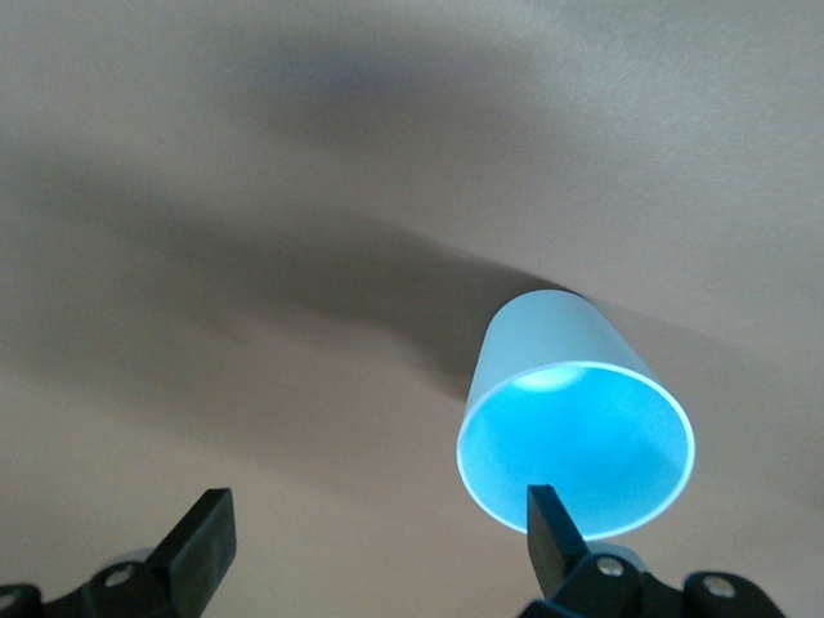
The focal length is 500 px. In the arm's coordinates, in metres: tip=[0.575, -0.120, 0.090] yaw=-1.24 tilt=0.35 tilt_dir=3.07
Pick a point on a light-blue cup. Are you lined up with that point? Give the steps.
Light-blue cup: at (571, 415)
Going straight down, the gripper lands at: (419, 348)
Offset right in the image ≈ 0.073 m
Offset up in the image ≈ -0.018 m
Image right, in the arm's axes = (cos(yaw), sin(yaw)) = (cos(-1.24), sin(-1.24)) = (0.325, -0.946)
Image up, in the arm's axes = (-sin(yaw), cos(yaw)) = (0.946, 0.325)
Move = offset right × image right + offset up × image up = 0.073 × (0.325, -0.946) + (-0.018) × (0.946, 0.325) = (0.007, -0.075) m
Target = tip + move = (0.575, -0.120) + (0.007, -0.075) = (0.582, -0.195) m
Distance to move = √(0.007² + (-0.075)²) = 0.075 m
Lined up (within 0.02 m)? 0.075 ≥ 0.02, so no
